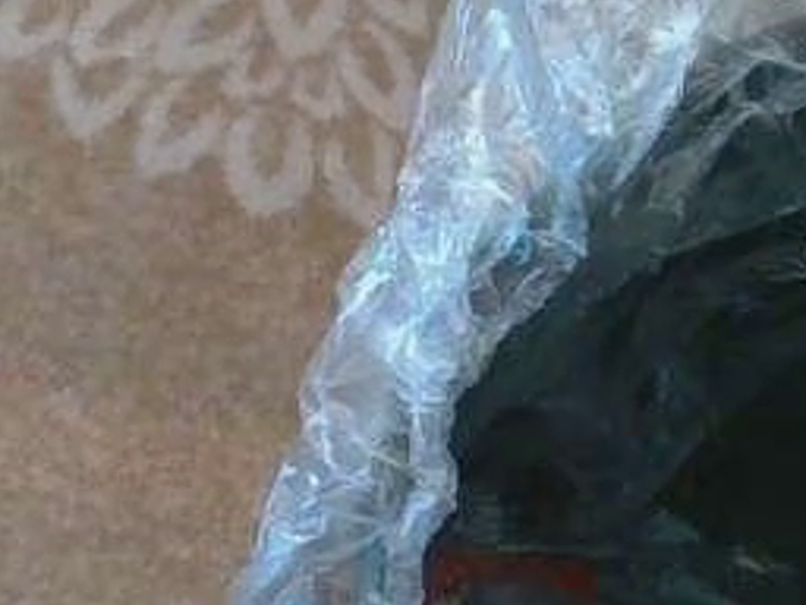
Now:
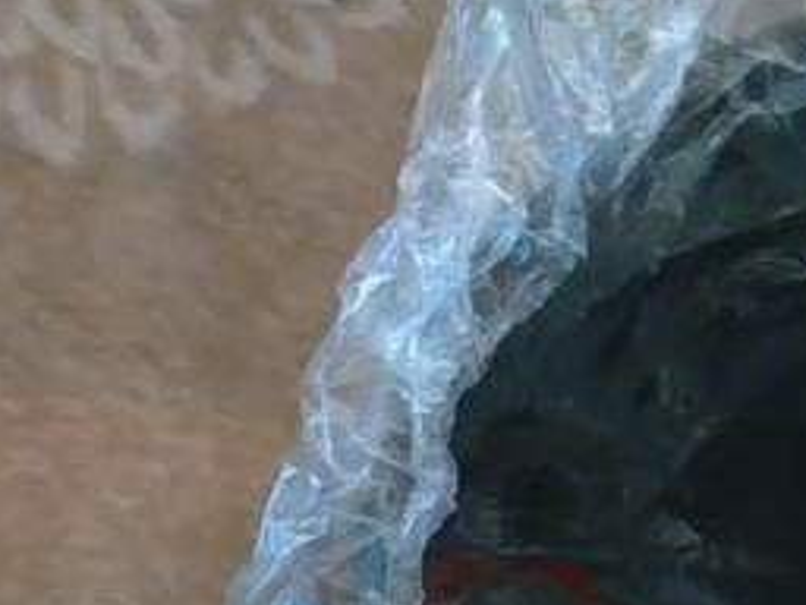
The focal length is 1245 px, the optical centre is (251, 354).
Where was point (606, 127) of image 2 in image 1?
moved
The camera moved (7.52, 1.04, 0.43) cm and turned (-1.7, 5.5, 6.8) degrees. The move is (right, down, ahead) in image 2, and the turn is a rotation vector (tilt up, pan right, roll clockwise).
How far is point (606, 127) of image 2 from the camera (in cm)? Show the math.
Same point in image 1: it moved, so can't triangulate
Estimated depth ~ 16.8 cm
